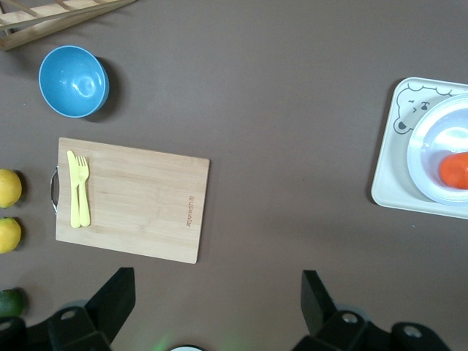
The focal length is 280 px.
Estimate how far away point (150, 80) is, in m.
0.586
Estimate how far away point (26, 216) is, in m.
0.648
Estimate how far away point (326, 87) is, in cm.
57.1
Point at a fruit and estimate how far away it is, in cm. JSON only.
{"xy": [10, 183], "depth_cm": 59.9}
